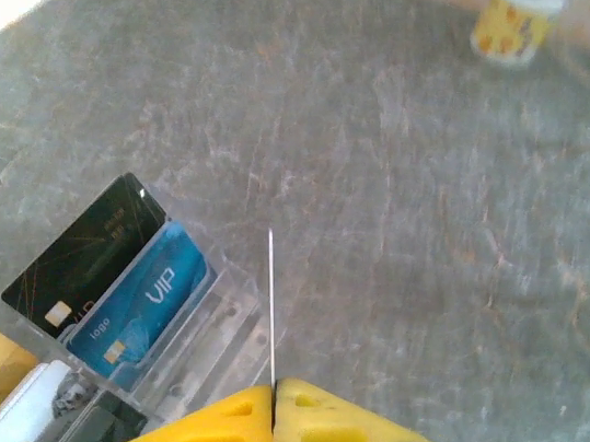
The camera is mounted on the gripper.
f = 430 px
- How wide does the card seen at 54,293 measure? I need it in mm.
- The span of the card seen at 54,293 from edge to edge is 36 mm.
- From the image, estimate how long the card seen at 54,293 really is. I need it in mm.
- The estimate for the length of the card seen at 54,293 is 89 mm.
